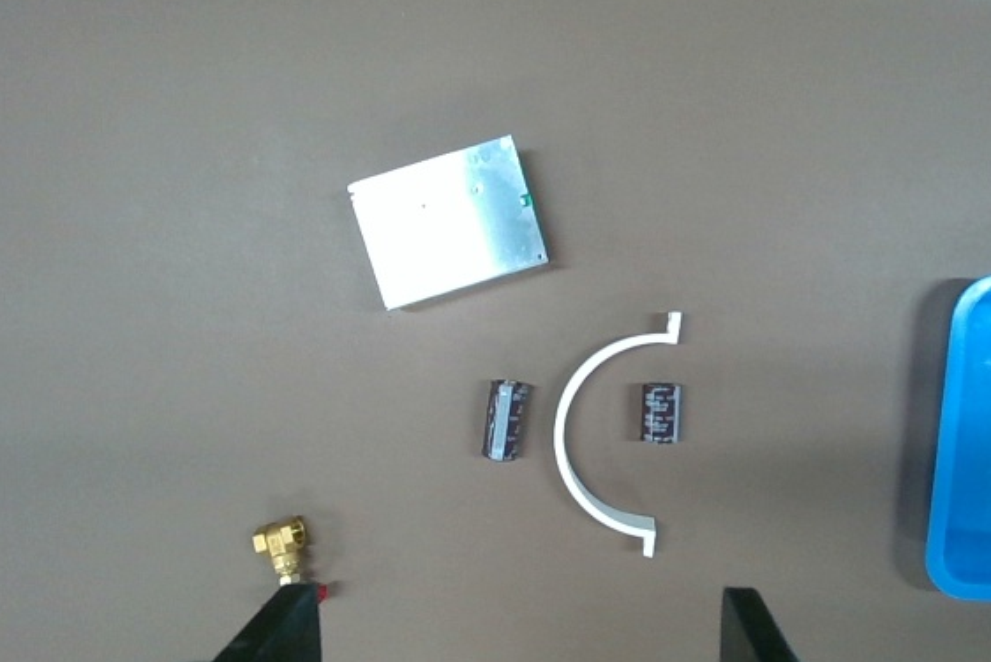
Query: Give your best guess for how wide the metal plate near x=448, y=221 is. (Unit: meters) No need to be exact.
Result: About 0.13m.
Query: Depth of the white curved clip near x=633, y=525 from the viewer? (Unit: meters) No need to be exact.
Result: It's 0.56m away.
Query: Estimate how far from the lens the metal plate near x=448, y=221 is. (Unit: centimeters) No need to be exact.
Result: The camera is 52cm from the metal plate near x=448, y=221.
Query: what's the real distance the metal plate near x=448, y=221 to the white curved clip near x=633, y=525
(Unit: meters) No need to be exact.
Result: It comes to 0.28m.
